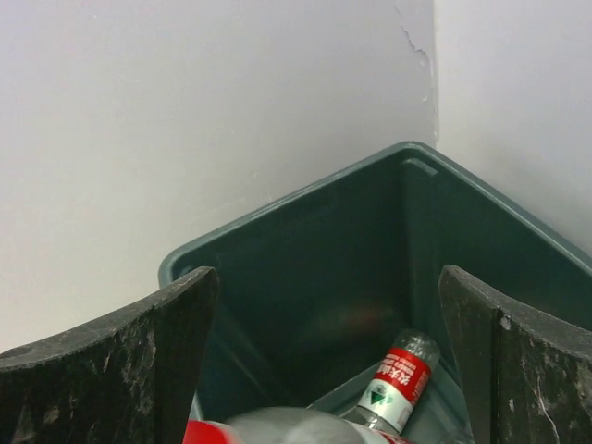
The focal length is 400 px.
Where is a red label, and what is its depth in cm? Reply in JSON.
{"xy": [405, 372], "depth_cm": 47.5}
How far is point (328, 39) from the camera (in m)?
0.368
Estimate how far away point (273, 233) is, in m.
0.372
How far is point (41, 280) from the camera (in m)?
0.420
